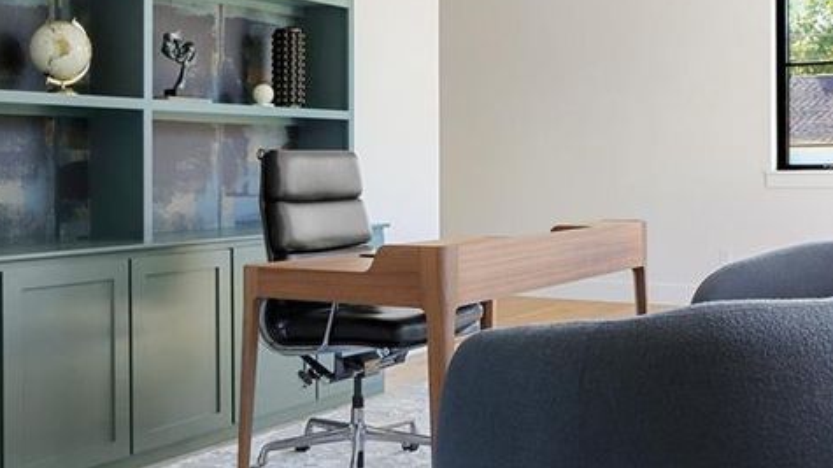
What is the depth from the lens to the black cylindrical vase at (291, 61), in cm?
442.6
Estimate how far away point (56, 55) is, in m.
3.42
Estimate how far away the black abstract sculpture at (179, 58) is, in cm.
393.6
